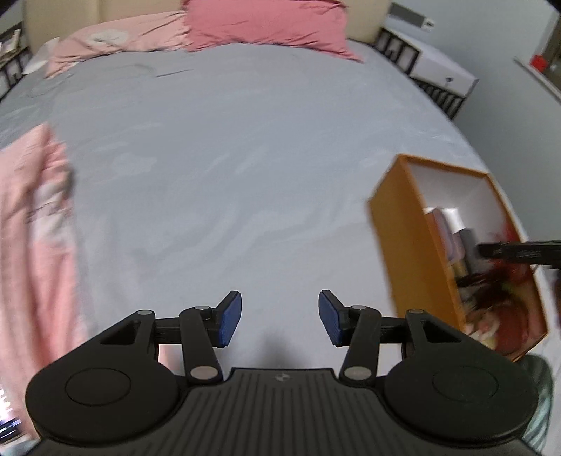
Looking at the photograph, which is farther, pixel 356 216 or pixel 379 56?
pixel 379 56

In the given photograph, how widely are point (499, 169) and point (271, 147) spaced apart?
3.861 ft

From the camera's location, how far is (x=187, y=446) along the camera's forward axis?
0.04m

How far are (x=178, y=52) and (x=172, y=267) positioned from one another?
25.29 inches

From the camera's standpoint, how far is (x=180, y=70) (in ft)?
1.62

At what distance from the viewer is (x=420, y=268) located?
0.26m

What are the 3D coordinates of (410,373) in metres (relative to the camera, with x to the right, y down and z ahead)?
(0.033, 0.036, 0.057)

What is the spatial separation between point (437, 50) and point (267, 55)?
91.9cm

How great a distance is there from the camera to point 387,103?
22.99 inches

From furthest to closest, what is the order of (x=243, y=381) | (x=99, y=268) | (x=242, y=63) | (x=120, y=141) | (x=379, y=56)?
(x=379, y=56) → (x=242, y=63) → (x=120, y=141) → (x=99, y=268) → (x=243, y=381)

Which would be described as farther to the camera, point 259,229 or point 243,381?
point 259,229

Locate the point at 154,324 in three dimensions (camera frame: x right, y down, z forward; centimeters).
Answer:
(-4.8, 3.2, 8.3)

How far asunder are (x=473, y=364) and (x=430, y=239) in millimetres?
214

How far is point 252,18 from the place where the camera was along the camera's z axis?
59.9cm

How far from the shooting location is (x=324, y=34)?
66.7cm

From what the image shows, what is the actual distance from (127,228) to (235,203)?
145mm

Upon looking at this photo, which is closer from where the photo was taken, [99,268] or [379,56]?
[99,268]

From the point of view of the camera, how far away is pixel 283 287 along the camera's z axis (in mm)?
290

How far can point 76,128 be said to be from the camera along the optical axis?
0.35 m

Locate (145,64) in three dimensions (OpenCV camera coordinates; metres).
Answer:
(-0.372, -0.455, 0.496)

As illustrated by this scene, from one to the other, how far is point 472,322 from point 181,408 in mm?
348

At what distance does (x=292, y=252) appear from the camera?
1.031ft

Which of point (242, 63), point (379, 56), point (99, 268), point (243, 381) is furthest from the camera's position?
point (379, 56)
